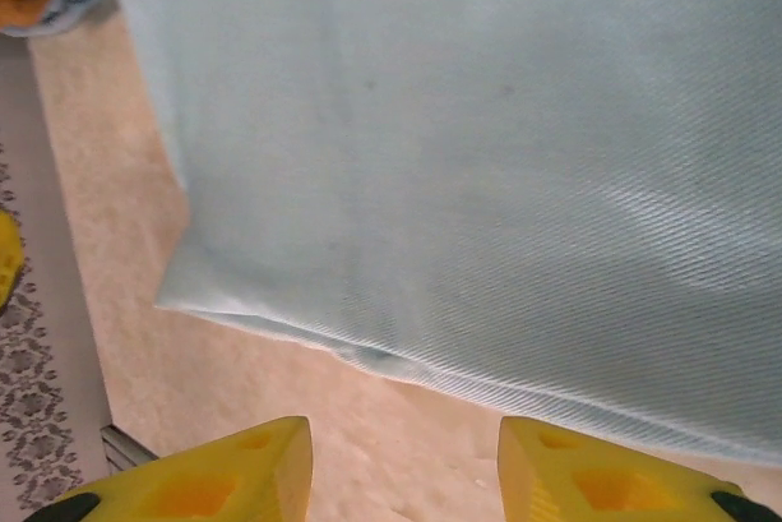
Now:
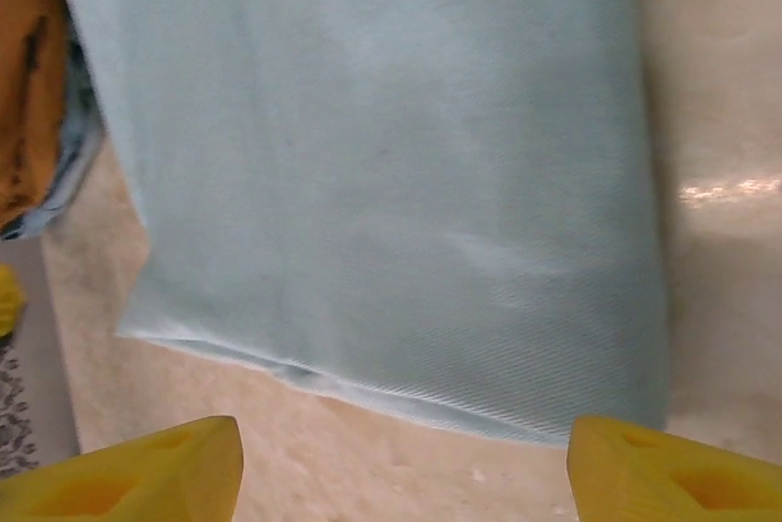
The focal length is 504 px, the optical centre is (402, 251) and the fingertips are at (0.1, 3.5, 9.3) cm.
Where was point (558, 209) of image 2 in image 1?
out of view
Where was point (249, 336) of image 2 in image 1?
[314, 312]
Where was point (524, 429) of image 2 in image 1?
[701, 437]
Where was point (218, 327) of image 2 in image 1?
[277, 301]
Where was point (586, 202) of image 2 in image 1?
out of view
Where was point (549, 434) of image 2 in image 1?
[740, 446]
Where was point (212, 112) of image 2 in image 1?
[269, 53]
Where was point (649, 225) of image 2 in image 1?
out of view
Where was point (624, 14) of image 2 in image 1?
out of view
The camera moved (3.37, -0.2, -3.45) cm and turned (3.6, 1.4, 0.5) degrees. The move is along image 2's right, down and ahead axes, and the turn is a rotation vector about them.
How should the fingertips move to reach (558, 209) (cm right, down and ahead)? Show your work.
Same point in image 1: out of view, so can't triangulate
Estimated depth ≈ 14.5 cm
Right of the camera = (x − centre x) × depth ÷ focal length = (558 − 402) × 14.5 ÷ 504 = 4.5 cm
Down from the camera = (y − centre y) × depth ÷ focal length = (209 − 251) × 14.5 ÷ 504 = -1.2 cm
From the fingertips = (right, down, depth) − fingertips = (4.5, -1.2, 14.5) − (0.1, 3.5, 9.3) = (4.4, -4.7, 5.2) cm
Is that point where the fingertips would close? no
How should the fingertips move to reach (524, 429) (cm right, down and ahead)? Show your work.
Same point in image 1: (701, 437)
Lens distortion: small
With the camera's turn undone = (701, 437) rotated by (-3.6, -1.4, -0.5) degrees = (694, 468)
Disparity in x = 694 − 524 = 170 px
Pixels from centre = 694 − 402 = 292 px
Depth = (focal length × move right − pixels from centre × move ahead) ÷ disparity = (504 × 3.37 − 292 × (-3.45)) ÷ 170 = (1698.48 − (-1007.4)) ÷ 170 = 2705.88 ÷ 170 = 15.9 cm
Right of the camera = (x − centre x) × depth ÷ focal length = (524 − 402) × 15.9 ÷ 504 = 3.8 cm
Down from the camera = (y − centre y) × depth ÷ focal length = (429 − 251) × 15.9 ÷ 504 = 5.6 cm
From the fingertips = (right, down, depth) − fingertips = (3.8, 5.6, 15.9) − (0.1, 3.5, 9.3) = (3.7, 2.1, 6.6) cm
Is that point where the fingertips would close? no
